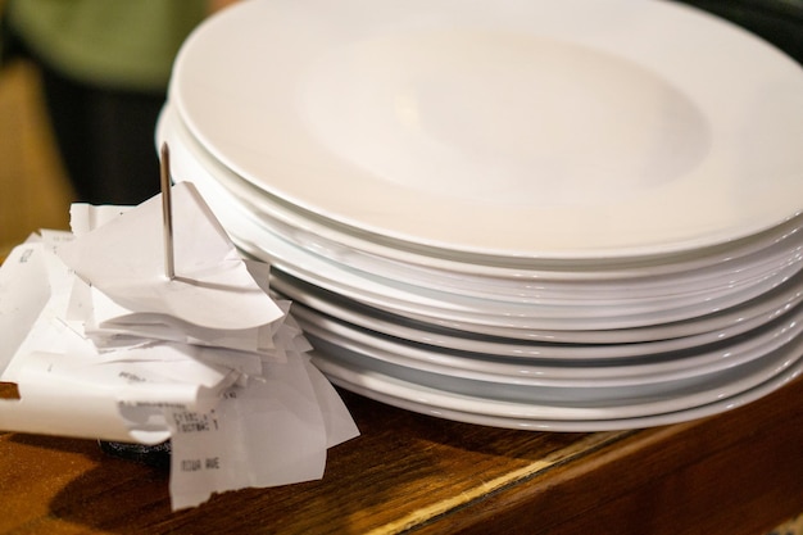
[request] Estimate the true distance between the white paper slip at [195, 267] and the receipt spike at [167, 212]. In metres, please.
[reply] 0.028 meters.
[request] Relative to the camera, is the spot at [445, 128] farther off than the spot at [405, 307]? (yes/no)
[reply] Yes.
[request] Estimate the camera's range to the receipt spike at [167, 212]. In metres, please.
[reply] 0.539 meters.
